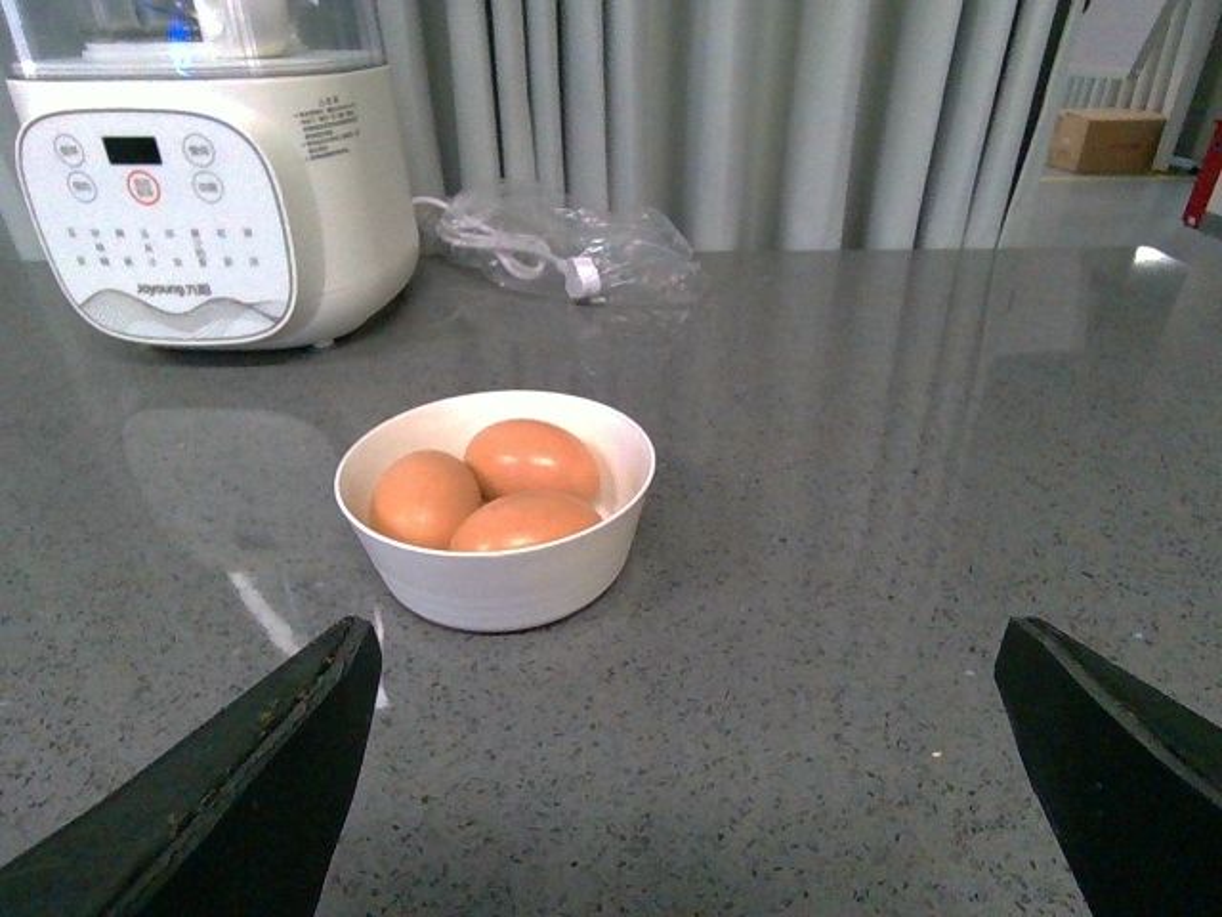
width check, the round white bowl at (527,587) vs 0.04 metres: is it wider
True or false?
true
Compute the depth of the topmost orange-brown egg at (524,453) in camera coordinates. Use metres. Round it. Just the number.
0.30
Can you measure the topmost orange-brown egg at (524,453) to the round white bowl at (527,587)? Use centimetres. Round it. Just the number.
7
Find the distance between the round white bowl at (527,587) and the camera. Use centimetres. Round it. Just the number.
25
